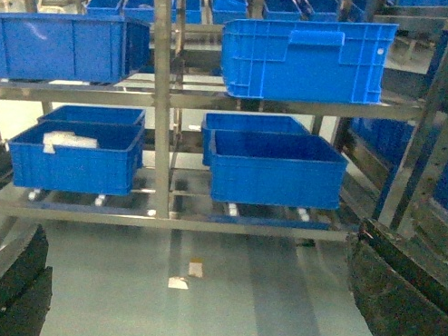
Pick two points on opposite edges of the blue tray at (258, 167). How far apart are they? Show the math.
Physical size: about 42.2 cm
Opposite edges: (211, 164), (343, 174)
Size in pixels = sqrt((343 - 211)^2 + (174 - 164)^2) = 132 px
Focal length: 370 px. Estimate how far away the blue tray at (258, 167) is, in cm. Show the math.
Distance from the camera = focal length * physical size / size in pixels = 370 * 42.2 / 132 = 118.3 cm
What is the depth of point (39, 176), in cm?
126.8
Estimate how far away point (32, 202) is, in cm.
123.3
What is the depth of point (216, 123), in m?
1.765
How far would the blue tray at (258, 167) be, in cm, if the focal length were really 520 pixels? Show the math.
Distance from the camera = focal length * physical size / size in pixels = 520 * 42.2 / 132 = 166.2 cm
